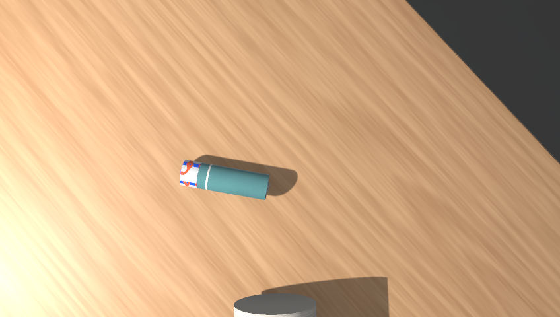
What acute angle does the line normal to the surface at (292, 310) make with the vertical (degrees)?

89 deg

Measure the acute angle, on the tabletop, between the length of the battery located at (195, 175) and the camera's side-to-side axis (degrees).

10 deg

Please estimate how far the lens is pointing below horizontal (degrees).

86 deg

